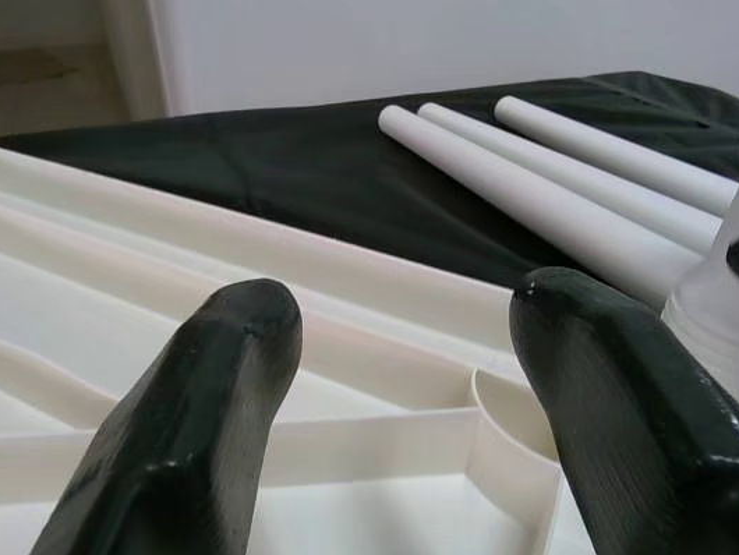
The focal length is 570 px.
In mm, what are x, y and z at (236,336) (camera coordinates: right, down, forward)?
(-17, 8, 72)

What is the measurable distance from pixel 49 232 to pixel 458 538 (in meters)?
0.25

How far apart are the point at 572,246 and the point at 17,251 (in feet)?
0.99

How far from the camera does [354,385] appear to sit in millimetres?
227

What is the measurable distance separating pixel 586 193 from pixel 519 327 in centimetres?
27.5

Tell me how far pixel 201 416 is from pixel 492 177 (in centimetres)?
33.9

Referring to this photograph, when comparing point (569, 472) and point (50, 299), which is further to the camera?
point (50, 299)

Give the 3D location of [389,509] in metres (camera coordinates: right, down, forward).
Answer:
(0.006, 0.073, 0.181)

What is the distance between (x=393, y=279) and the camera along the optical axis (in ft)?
0.89

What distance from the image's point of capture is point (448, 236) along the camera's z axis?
14.35 inches

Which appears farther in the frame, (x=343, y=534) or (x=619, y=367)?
(x=343, y=534)

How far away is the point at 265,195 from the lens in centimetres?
40.0

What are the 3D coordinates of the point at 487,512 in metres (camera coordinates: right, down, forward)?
(0.037, 0.074, 0.180)

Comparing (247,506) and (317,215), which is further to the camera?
(317,215)

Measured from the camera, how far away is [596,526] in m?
0.07

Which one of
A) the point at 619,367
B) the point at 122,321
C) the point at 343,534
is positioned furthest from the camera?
the point at 122,321

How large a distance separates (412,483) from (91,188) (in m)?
0.25

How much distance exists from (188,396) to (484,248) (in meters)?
0.30

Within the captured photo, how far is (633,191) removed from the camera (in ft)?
1.10

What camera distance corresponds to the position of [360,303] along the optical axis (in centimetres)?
28.1

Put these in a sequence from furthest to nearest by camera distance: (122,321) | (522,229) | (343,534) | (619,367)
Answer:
(522,229), (122,321), (343,534), (619,367)

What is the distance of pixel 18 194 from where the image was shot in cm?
34.7

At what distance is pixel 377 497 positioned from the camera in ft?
0.60
